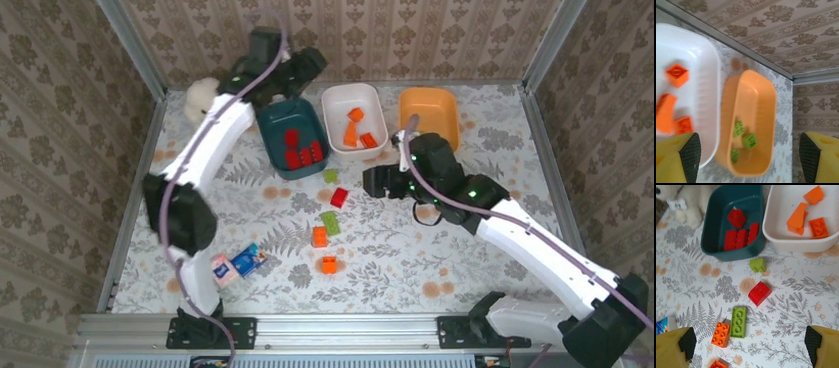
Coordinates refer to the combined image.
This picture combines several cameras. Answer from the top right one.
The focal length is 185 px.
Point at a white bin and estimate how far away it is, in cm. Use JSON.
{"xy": [707, 59], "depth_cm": 41.3}
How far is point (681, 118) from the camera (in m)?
0.35
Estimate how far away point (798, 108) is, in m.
0.80
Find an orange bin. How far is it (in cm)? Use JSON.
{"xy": [768, 96], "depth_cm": 54.4}
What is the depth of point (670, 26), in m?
0.32
